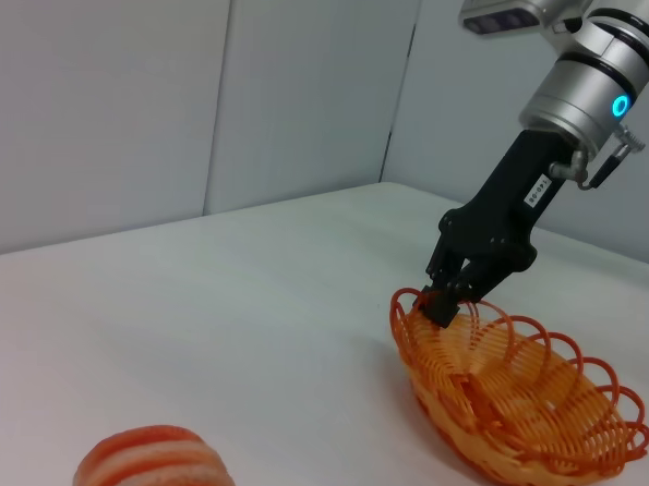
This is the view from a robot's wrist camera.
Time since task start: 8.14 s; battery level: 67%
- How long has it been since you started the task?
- 8.14 seconds.
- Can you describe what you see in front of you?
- A silver and black robot arm is gripping the rim of an orange woven basket on a pale surface. A rounded, orange-pink striped object is partly visible at the bottom left. Plain, light-coloured panels stand behind the surface.
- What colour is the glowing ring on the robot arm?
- Bright cyan blue.
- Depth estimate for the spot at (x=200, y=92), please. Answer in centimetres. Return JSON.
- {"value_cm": 58}
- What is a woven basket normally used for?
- Holding or carrying things.
